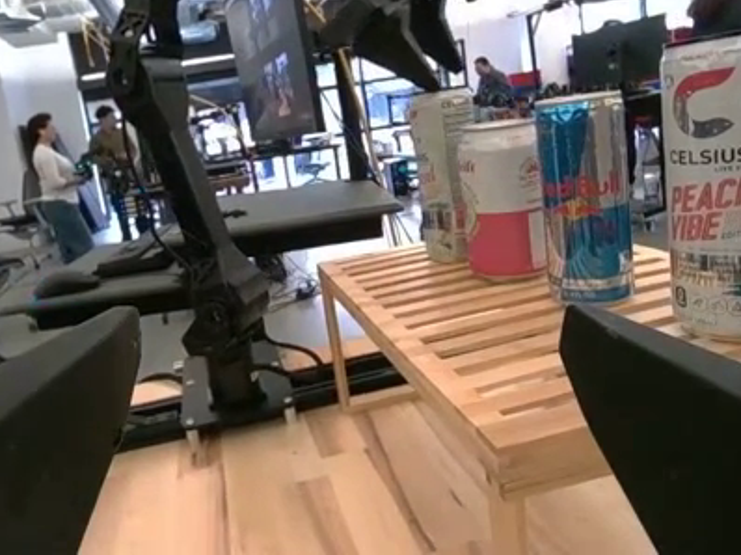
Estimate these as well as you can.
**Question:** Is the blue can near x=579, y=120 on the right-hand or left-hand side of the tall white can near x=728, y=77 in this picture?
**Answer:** left

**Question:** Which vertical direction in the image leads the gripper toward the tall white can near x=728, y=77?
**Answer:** up

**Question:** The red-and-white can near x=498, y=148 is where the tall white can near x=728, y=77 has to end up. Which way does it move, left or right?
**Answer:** left

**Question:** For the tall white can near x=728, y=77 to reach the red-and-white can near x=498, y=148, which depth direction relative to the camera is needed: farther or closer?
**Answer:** farther

